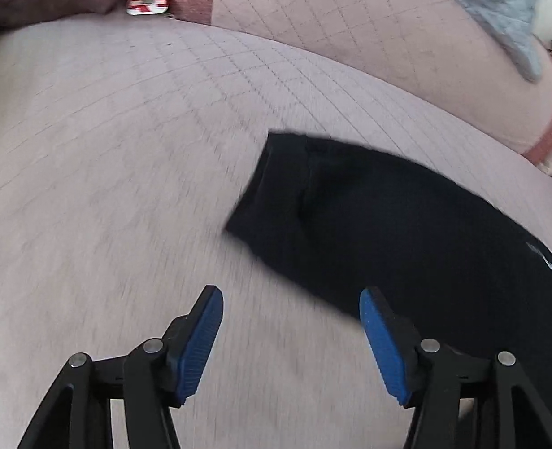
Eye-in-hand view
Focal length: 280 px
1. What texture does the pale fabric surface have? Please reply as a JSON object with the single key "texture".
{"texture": "quilted"}
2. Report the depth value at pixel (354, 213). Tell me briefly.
Close to 0.214 m.
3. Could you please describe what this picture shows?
The picture shows a dark piece of cloth lying on a pale, quilted fabric surface, with the two blue-tipped fingers of a gripper in the foreground.
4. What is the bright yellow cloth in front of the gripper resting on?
The cloth is black, not yellow; it rests on pale quilted fabric.
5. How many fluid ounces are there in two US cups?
16 fluid ounces
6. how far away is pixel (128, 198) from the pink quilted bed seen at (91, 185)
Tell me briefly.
My estimate is 0.035 m.
